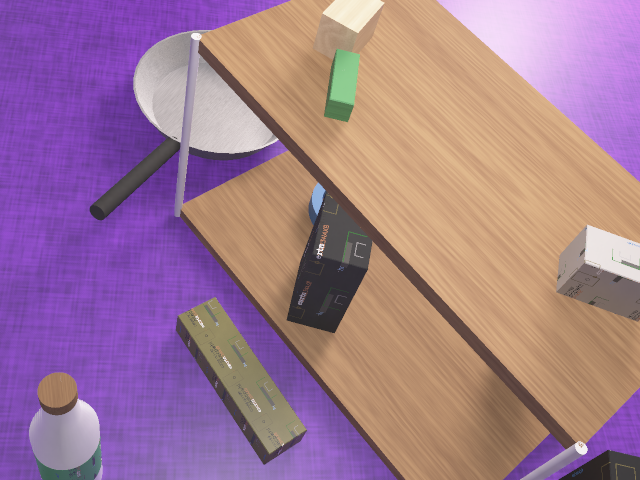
**Question:** How far is the box near (329,269) located from the bottle near (65,432)? Round it.
**Answer:** It's about 32 cm.

**Question:** Is the bottle near (65,432) at less than 200 cm from the camera? (Y/N)
**Answer:** Y

**Question:** What's the camera depth reading for the box near (329,269)? Round it.
**Answer:** Roughly 81 cm.

**Question:** From this vantage point, how far off is point (548,9)? Round it.
**Answer:** Close to 143 cm.

**Question:** Let me check the distance from point (346,174) to point (469,477). Round it.
**Answer:** Roughly 40 cm.

**Question:** Which object, point (346,174) or point (336,290), has more distance to the camera?
**Answer:** Probably point (336,290).

**Question:** How far apart are point (555,329) and point (548,9) in real space, point to point? Round it.
**Answer:** Roughly 97 cm in a straight line.

